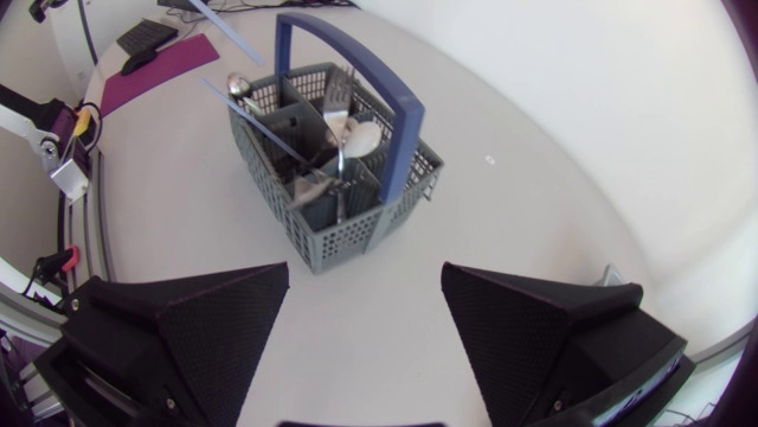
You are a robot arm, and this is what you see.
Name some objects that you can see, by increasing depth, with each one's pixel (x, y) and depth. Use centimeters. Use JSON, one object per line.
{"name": "gray cutlery basket", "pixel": [385, 185], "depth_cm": 20.6}
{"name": "metal fork", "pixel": [339, 89], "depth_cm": 22.0}
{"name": "metal spoon", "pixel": [239, 87], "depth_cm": 27.6}

